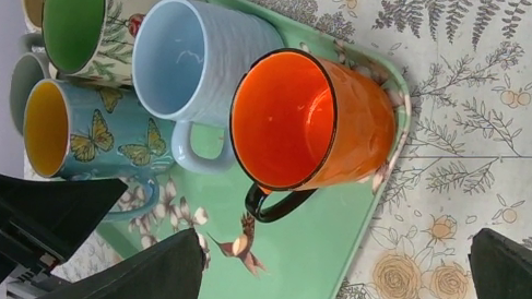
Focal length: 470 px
**Question:** In the camera's view, which way would the blue mug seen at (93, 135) need to slide to line up with the handle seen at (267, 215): left or right?
a: right
b: left
**Answer:** a

**Question:** If the robot kept only the left half of the image, would the blue mug still be visible?
a: no
b: yes
**Answer:** b

**Question:** If the handle were moved across to the opposite side of the gripper, which way would it go in the image, right or left?
a: right
b: left
**Answer:** a

**Question:** After turning the picture upside down, would the handle end up nearer the top edge than the blue mug?
a: no
b: yes
**Answer:** b

